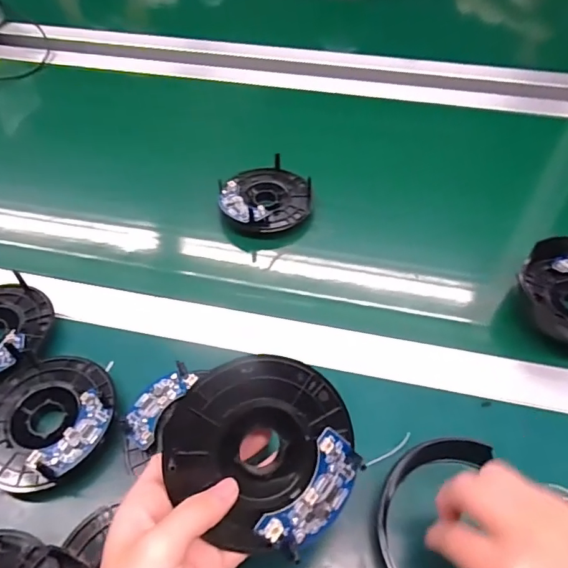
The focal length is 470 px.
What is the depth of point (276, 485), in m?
0.251
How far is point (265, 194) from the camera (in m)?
0.509
